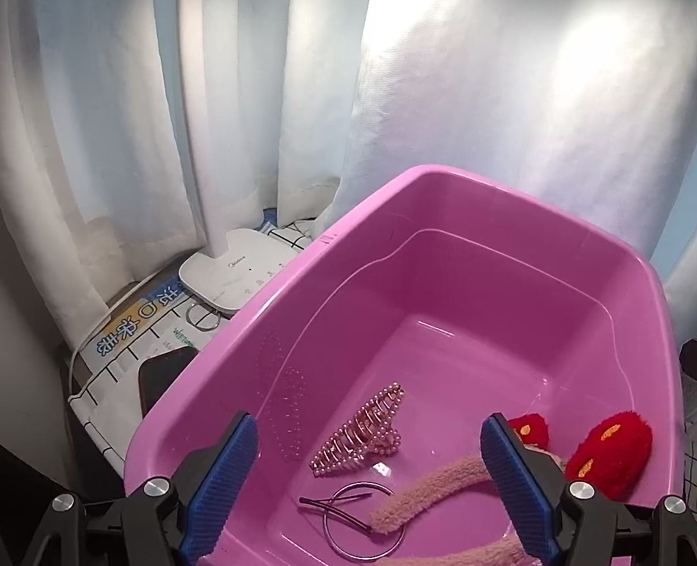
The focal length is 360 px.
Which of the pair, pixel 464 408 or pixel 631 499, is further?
pixel 464 408

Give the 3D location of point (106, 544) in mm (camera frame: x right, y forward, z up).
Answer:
(-59, 52, -58)

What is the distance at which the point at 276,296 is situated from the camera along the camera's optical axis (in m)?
0.191

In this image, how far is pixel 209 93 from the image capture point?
1.170 ft

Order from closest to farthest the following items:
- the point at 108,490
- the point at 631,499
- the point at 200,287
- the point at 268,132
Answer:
1. the point at 631,499
2. the point at 108,490
3. the point at 200,287
4. the point at 268,132

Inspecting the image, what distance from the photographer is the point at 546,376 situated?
36.3 cm

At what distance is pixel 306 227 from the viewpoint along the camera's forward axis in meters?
0.552

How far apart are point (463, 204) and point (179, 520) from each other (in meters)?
0.331

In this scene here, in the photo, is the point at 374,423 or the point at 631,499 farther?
the point at 374,423

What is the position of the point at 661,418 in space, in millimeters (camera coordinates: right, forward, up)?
(186, 139, -75)

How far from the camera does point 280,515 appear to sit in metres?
0.254

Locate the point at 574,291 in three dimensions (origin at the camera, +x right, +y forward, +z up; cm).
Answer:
(22.3, 30.4, -0.3)

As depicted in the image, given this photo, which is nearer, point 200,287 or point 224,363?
point 224,363

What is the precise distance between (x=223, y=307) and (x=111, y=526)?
0.377 m

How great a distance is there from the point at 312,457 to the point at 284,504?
52 mm

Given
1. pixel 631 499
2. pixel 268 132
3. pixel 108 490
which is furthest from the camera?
pixel 268 132

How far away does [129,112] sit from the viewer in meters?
0.302

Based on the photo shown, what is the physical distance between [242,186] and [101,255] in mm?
231

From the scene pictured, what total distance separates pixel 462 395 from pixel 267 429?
8.74 inches

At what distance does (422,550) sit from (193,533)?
26.1cm

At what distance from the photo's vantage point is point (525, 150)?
32.3cm

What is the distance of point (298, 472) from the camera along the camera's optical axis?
281 millimetres

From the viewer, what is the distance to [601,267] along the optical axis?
27.5 centimetres
